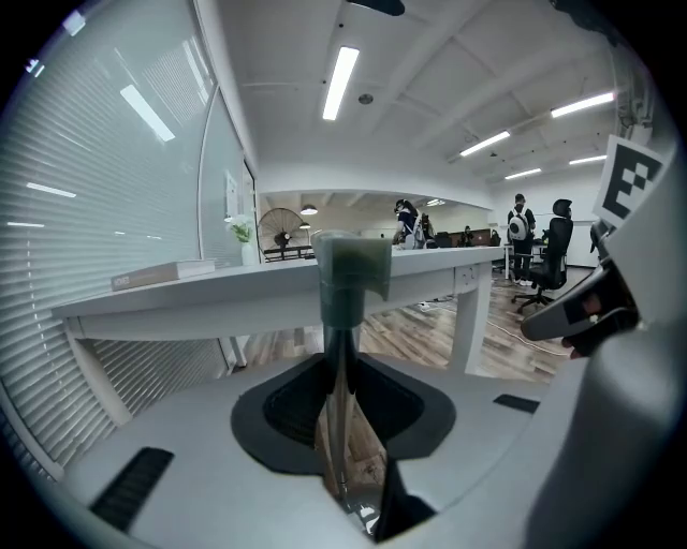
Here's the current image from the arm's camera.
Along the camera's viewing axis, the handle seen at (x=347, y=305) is eight centimetres out.
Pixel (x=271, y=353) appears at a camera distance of one hundred eighteen centimetres.
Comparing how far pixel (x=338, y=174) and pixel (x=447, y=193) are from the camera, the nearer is pixel (x=338, y=174).
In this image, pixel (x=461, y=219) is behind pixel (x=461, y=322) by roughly four hundred forty-nine centimetres.
